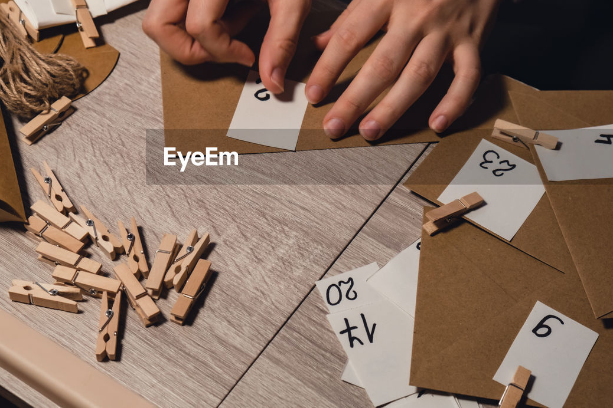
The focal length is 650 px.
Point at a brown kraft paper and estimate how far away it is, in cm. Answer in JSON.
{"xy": [224, 85], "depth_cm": 37.3}
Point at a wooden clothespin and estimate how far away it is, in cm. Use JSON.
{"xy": [45, 295], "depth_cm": 30.9}
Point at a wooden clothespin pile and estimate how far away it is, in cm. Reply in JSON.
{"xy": [89, 272], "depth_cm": 31.8}
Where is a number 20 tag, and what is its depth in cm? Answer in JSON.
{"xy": [348, 289], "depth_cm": 32.1}
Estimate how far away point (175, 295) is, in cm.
31.8
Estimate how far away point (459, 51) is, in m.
0.358
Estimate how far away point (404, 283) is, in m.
0.321
